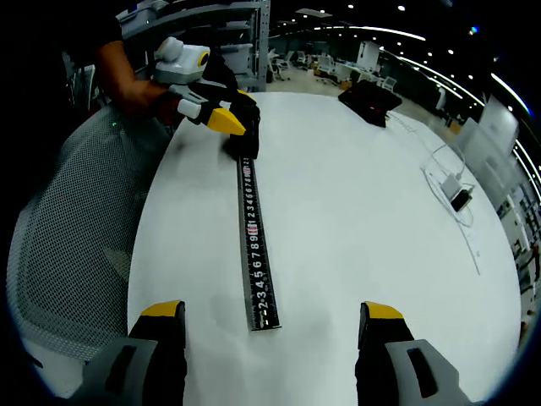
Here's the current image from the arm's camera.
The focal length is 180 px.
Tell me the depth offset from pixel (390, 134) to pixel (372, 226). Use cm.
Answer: Approx. -16.2 centimetres.
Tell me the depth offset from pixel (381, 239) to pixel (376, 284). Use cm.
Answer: Approx. -3.2 centimetres.
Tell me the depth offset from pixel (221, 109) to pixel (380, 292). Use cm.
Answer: Approx. -3.9 centimetres.
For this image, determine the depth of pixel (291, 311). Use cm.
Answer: Approx. 15.0 centimetres.
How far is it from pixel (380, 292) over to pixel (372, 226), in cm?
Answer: Approx. 8.6 centimetres.
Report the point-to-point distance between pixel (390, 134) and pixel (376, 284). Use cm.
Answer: Approx. 40.9 centimetres.
